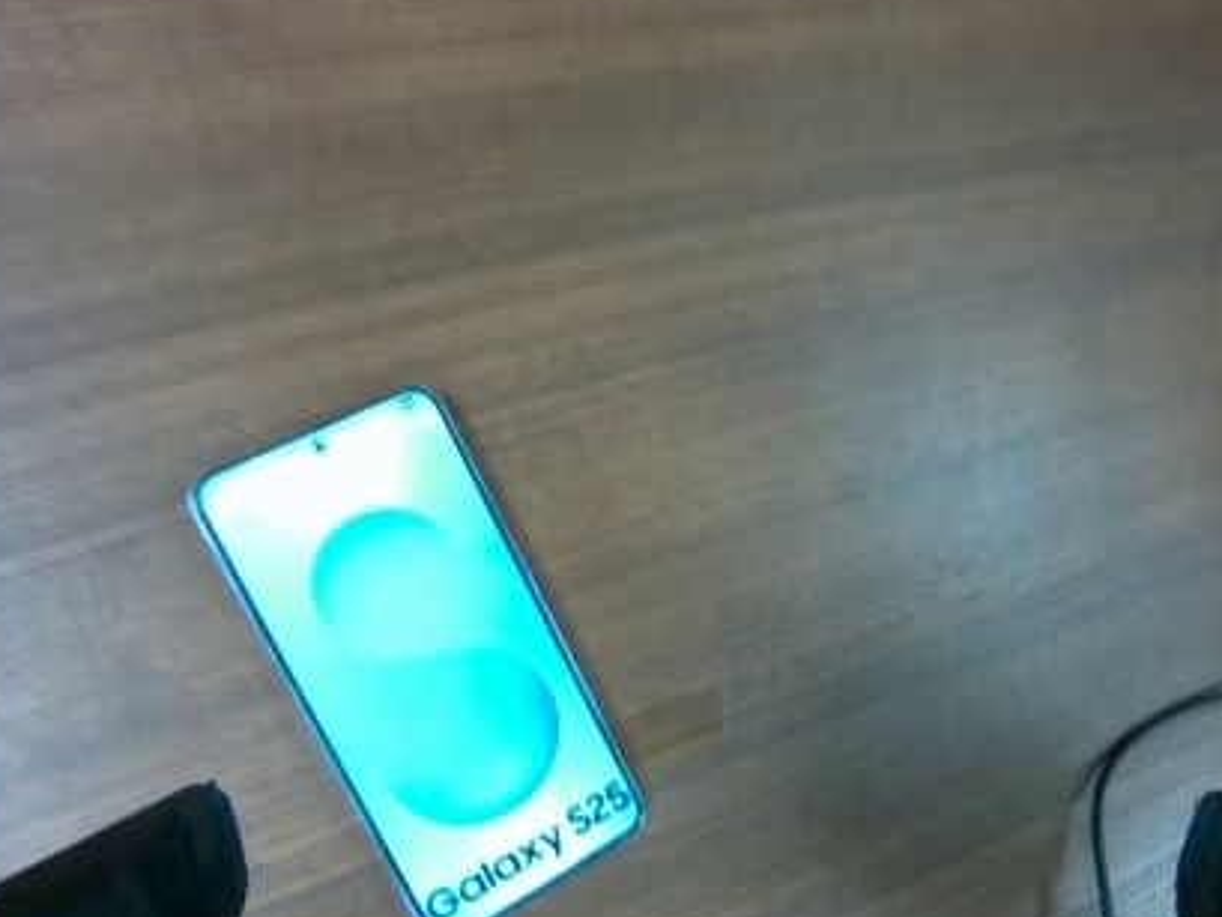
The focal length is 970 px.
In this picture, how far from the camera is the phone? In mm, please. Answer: Roughly 264 millimetres from the viewpoint.
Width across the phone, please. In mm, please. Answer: Somewhere near 69 millimetres.
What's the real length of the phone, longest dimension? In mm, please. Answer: Around 142 millimetres, longest side.
